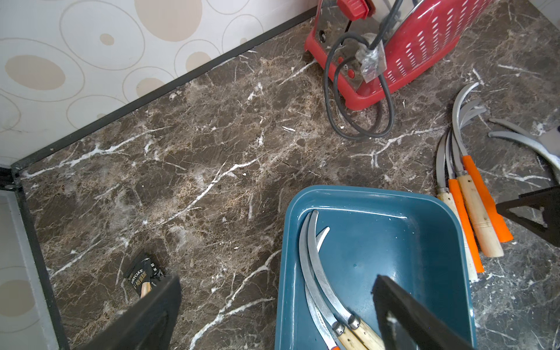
- How far forward until the jaws are level with the tray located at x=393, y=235?
- The remaining forward travel before the fingers are even with the tray is 7.6 in.
- Should the hand be moved left or right to match up with the tray?
- The tray is positioned to the gripper's right.
